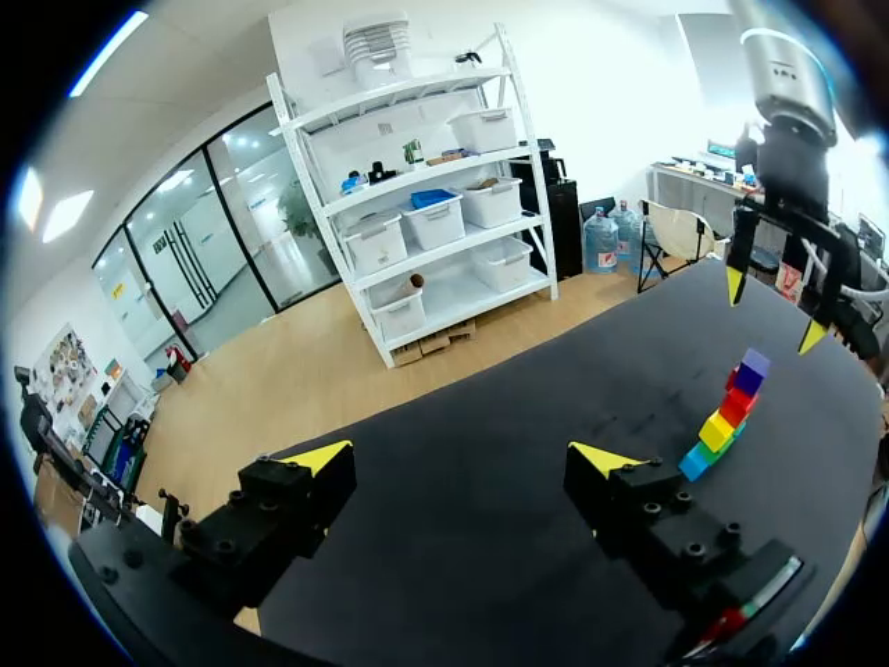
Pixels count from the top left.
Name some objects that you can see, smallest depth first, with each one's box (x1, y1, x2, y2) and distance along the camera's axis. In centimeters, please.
1. blue cube: [678, 447, 708, 482], 22.6 cm
2. white plastic bin: [449, 107, 518, 153], 111.7 cm
3. beige chair: [638, 200, 722, 293], 112.7 cm
4. white metal shelf: [322, 146, 529, 217], 120.2 cm
5. white plastic bin: [343, 210, 407, 275], 128.4 cm
6. white plastic bin: [403, 195, 465, 250], 133.2 cm
7. white metal shelf: [354, 214, 543, 290], 137.2 cm
8. white plastic bin: [461, 178, 522, 228], 138.6 cm
9. blue plastic tray: [411, 189, 454, 210], 139.9 cm
10. white plastic bin: [368, 274, 425, 340], 151.4 cm
11. white plastic bin: [472, 236, 532, 293], 157.1 cm
12. large water bottle: [583, 207, 618, 274], 171.2 cm
13. large water bottle: [611, 200, 632, 261], 171.4 cm
14. white metal shelf: [385, 268, 550, 350], 174.8 cm

